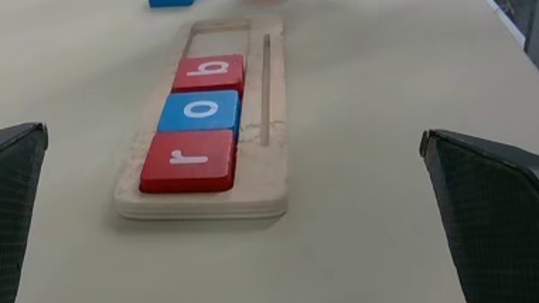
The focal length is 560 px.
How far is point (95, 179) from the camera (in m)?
0.213
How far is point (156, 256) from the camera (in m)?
0.175
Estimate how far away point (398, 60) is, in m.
0.265
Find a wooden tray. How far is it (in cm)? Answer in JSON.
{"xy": [258, 194], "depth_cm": 18.4}
